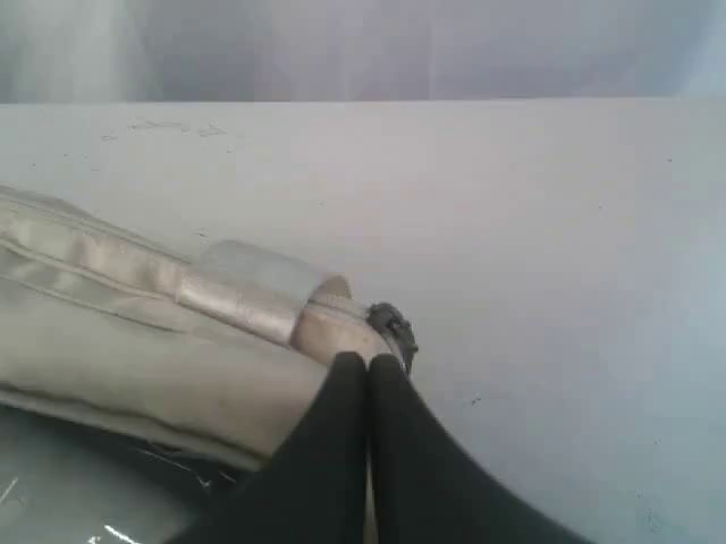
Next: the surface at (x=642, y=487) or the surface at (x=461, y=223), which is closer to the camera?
The surface at (x=642, y=487).
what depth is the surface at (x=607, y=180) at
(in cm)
39.7 cm.
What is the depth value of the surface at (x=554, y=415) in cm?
29.0 cm.
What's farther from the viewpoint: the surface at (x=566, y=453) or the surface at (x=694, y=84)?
The surface at (x=694, y=84).
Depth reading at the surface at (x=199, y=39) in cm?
45.4 cm.
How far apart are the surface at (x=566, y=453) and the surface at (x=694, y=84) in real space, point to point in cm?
41.4 cm.
